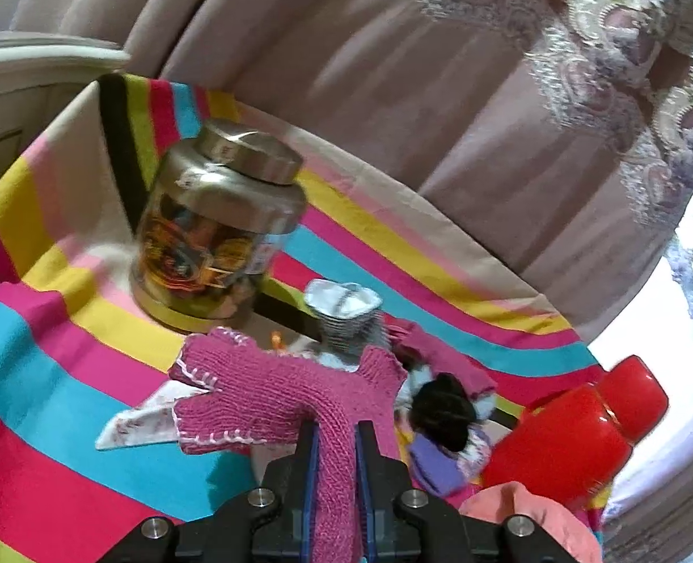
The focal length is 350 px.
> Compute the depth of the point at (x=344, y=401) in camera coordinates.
12.0 centimetres.
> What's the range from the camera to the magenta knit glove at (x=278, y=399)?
12.0 centimetres.
